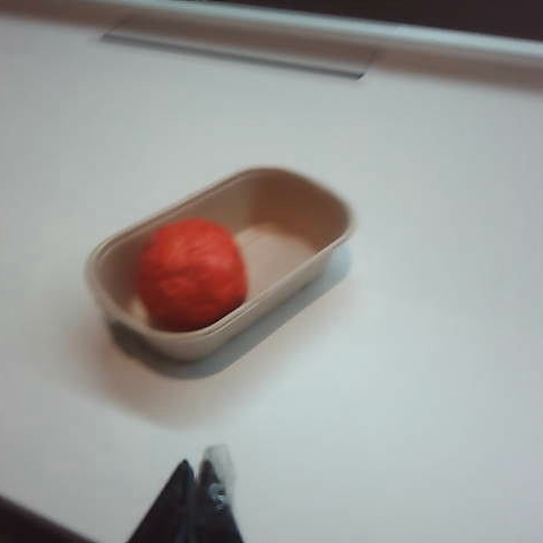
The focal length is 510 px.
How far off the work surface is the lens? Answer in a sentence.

The lens's height over the work surface is 0.280 m.

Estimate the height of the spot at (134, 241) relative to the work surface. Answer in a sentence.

The spot at (134, 241) is 0.040 m above the work surface.

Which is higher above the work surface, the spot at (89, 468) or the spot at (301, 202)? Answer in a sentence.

Of the spot at (89, 468) and the spot at (301, 202), the spot at (301, 202) is higher.

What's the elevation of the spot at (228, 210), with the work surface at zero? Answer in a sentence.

Measured up from the work surface, the spot at (228, 210) is at 0.027 m.

